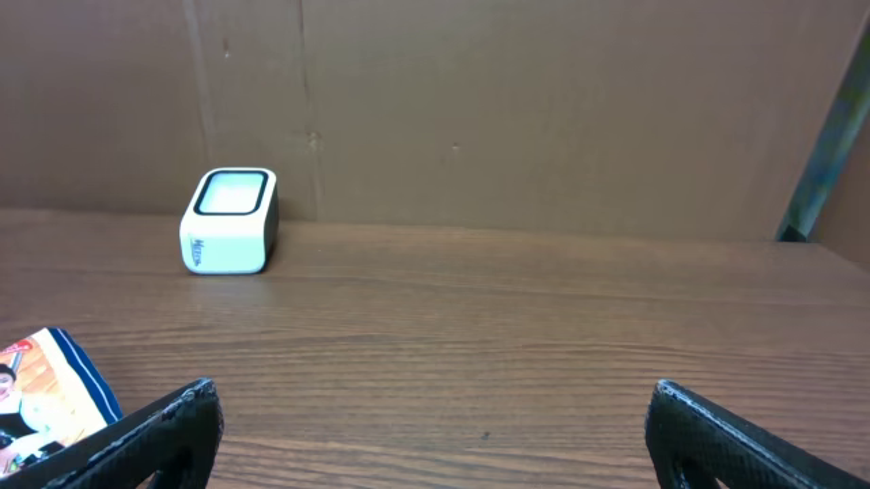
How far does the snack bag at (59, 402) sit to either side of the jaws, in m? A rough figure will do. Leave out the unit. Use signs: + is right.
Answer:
-0.24
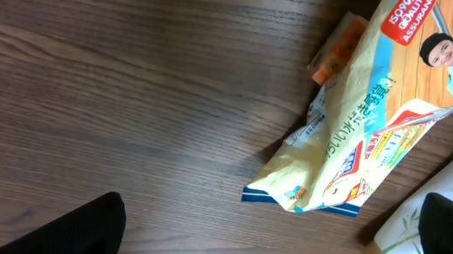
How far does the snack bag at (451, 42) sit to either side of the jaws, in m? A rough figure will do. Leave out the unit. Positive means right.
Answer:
0.09
